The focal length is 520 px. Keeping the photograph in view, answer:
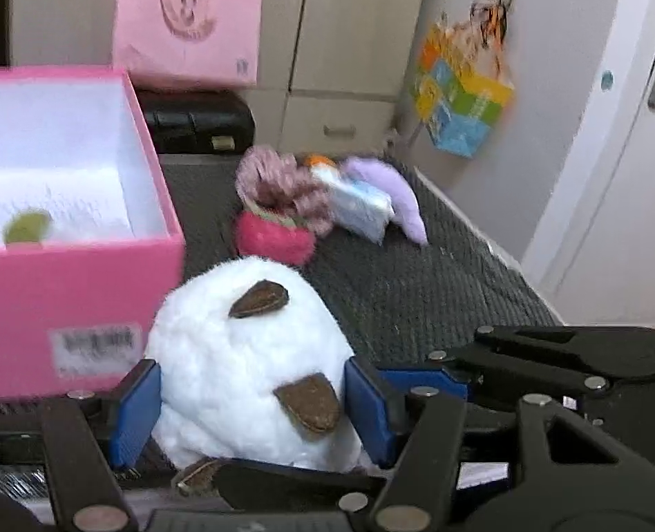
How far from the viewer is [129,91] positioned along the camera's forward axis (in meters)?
0.40

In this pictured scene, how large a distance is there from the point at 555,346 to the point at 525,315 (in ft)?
0.96

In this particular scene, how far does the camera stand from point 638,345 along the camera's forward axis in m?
0.16

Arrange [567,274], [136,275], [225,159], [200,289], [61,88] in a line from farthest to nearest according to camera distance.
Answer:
[567,274] → [225,159] → [61,88] → [136,275] → [200,289]

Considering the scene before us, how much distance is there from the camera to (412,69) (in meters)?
1.37

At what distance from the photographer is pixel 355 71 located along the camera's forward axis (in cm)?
132.4

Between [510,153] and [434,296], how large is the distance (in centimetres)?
71.0

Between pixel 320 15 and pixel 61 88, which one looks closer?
pixel 61 88

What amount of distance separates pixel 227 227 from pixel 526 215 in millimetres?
745

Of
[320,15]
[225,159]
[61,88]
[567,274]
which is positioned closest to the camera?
[61,88]

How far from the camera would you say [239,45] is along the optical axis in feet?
3.34

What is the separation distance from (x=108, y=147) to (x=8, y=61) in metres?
0.79

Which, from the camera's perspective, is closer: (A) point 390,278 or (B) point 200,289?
(B) point 200,289

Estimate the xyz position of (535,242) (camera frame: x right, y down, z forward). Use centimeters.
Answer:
(43.0, -4.4, 100.0)

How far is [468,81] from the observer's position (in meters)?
0.98

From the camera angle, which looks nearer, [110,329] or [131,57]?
[110,329]

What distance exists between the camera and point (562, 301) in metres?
1.12

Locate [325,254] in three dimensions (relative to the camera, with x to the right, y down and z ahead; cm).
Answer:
(-0.1, -1.0, 45.9)

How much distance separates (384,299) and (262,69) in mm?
968

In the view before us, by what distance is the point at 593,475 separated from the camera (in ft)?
0.23

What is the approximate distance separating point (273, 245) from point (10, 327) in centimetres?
21.7

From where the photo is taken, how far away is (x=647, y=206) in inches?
39.79

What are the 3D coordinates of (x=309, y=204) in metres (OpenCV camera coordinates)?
(-0.016, -0.054, 0.454)
